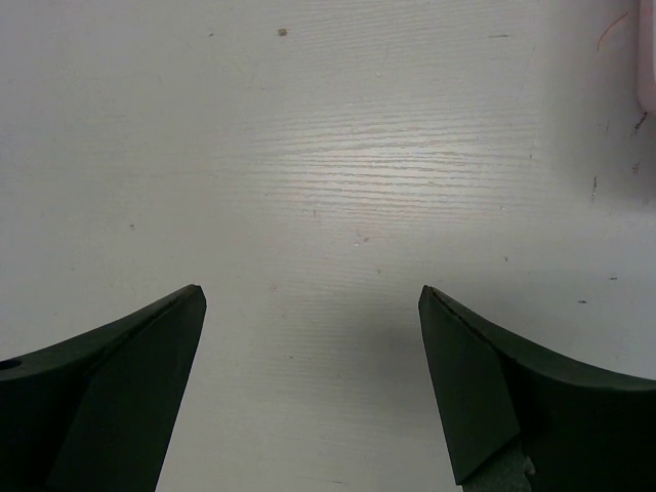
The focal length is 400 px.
Along the camera's viewing axis, point (382, 288) is two hundred seventy-five millimetres out.
The estimated depth of point (172, 114) from the camera is three hundred five millimetres.
Checking point (155, 236) against point (570, 250), the one with less depth is point (570, 250).
The distance of point (382, 288) from point (516, 26) is about one hundred eighty-four millimetres.
Relative to the camera, point (516, 26) sits at a depth of two hundred forty-four millimetres.
The depth of point (547, 476) is sixty-nine millimetres.
The segment joining point (453, 425) and point (547, 476) has a length of forty-four millimetres.
Measured from the camera, point (453, 425) is one hundred twelve millimetres away.
